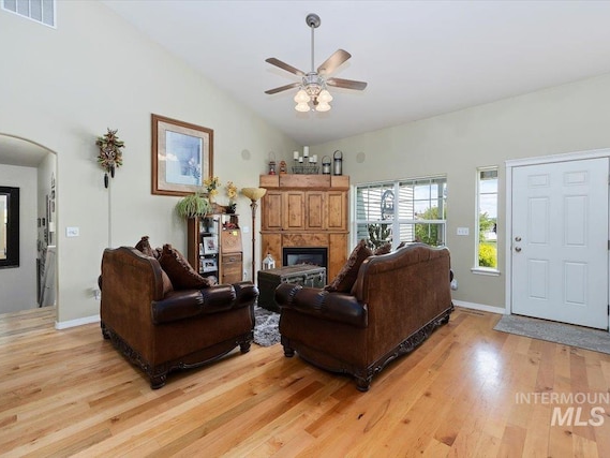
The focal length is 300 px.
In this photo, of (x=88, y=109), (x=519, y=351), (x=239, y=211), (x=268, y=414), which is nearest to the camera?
(x=268, y=414)

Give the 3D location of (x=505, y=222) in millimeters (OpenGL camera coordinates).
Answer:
(2823, 92, -4209)

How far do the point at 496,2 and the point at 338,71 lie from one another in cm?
186

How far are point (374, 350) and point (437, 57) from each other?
3448 millimetres

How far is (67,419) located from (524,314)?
5023mm

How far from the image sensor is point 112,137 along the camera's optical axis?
3838 mm

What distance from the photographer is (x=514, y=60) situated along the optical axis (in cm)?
346

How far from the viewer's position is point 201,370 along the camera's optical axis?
256 cm

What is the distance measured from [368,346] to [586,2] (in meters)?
3.59

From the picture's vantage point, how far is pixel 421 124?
16.2ft

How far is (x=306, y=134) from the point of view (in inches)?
242

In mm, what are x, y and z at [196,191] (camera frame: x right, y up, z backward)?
(-1773, 615, -4879)

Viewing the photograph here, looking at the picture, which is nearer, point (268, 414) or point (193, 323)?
point (268, 414)

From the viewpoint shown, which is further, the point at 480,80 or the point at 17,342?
the point at 480,80

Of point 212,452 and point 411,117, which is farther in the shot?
point 411,117

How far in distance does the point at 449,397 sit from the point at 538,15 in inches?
139

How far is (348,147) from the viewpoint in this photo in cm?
596

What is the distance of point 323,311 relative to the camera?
2.33m

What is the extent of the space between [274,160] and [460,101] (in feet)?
11.2

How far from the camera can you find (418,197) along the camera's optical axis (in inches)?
205

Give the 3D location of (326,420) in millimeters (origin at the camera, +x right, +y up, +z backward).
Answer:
(137, -1229, -1913)

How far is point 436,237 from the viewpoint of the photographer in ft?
16.3

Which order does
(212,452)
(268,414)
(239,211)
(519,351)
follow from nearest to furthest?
(212,452) → (268,414) → (519,351) → (239,211)
